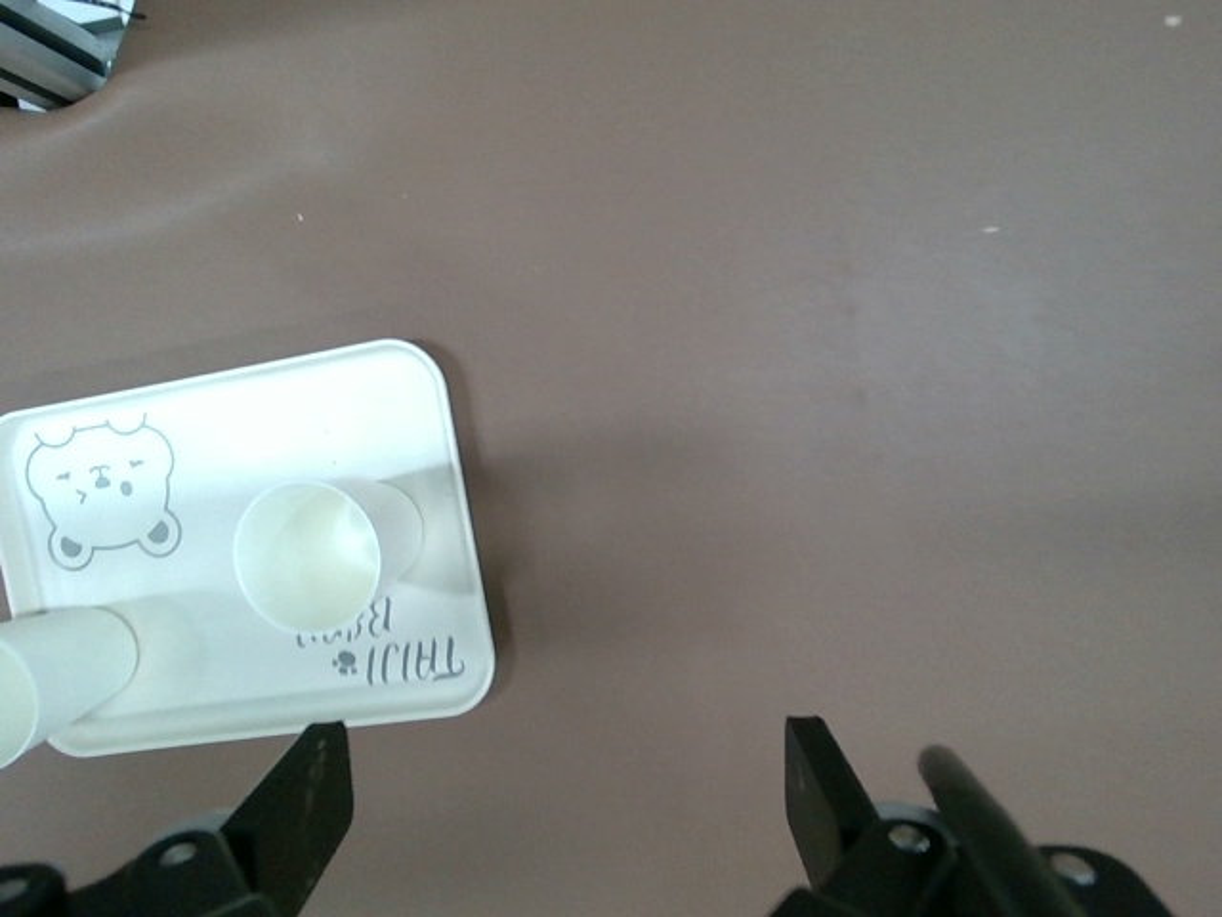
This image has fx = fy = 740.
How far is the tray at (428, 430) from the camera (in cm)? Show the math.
Real size ≈ 22.6 cm
Edges: (209, 375), (250, 738)
Apparent size = √((250 − 209)² + (738 − 375)²) = 365 px
Distance = focal length × real size ÷ apparent size = 740 × 22.6 ÷ 365 = 45.8 cm
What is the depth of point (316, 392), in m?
0.436
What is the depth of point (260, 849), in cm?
11.4
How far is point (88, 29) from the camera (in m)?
0.436
